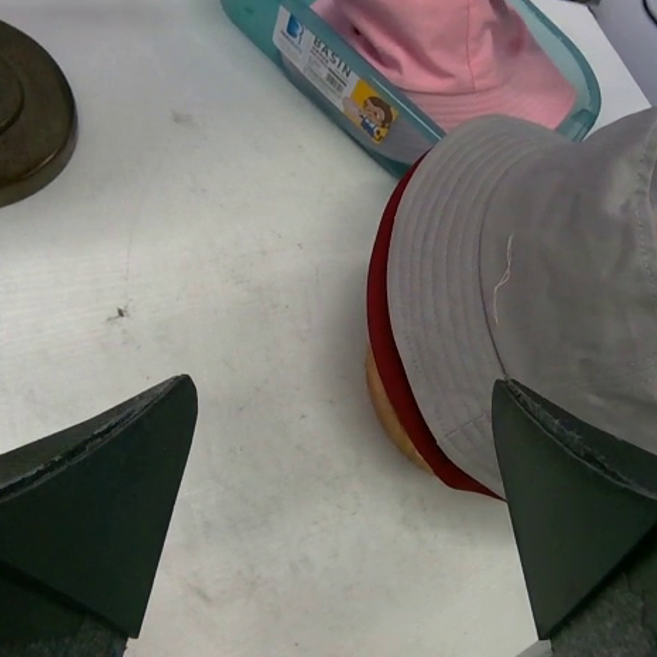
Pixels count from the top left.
Input: What side-to-side motion aligns the claw with the grey hat at (622,262) (centimeters)? Round it.
Output: I'd say 11 centimeters to the right.
Input: If the hand keeps moving straight where it points, how far until the fingertips are level with the grey hat at (622,262) (centimeters)? Round it.
Output: Approximately 8 centimeters.
